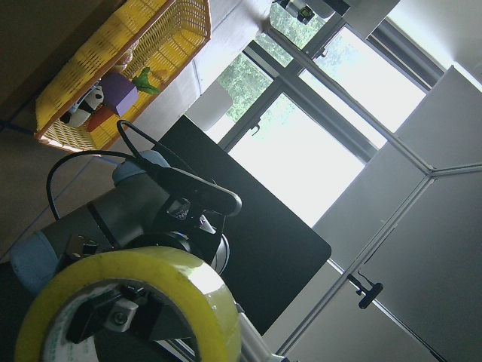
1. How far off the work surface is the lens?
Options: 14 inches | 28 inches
14 inches
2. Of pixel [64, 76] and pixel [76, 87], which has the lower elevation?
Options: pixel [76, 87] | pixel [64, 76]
pixel [64, 76]
